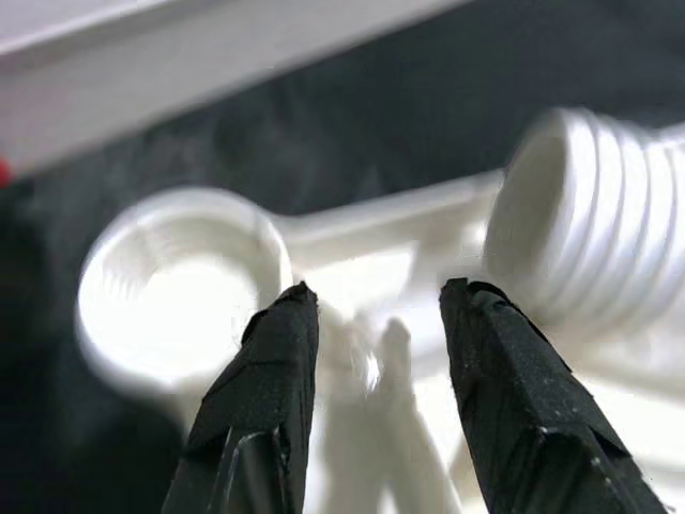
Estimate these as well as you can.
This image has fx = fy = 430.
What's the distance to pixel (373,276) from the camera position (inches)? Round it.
Maybe 7 inches.

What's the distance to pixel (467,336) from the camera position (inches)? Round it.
Maybe 3 inches.

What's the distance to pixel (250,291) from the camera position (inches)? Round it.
Maybe 6 inches.

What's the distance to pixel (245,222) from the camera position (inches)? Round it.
Maybe 6 inches.

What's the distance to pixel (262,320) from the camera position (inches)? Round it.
Maybe 3 inches.

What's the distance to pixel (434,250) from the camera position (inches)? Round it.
Maybe 7 inches.

